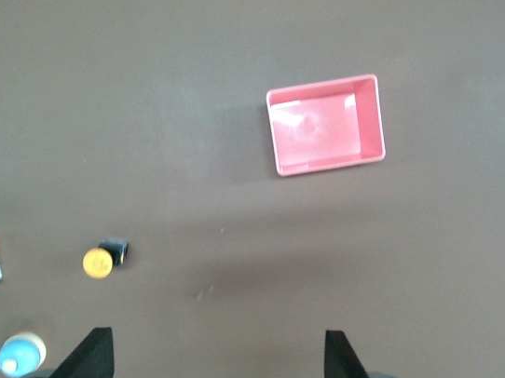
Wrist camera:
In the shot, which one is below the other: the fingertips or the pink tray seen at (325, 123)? the fingertips
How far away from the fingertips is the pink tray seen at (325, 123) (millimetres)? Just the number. 432
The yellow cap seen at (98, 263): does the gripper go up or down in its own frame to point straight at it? down
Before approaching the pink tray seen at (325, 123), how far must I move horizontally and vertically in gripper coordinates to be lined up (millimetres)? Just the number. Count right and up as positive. (131, 141)
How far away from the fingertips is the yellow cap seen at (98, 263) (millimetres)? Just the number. 381
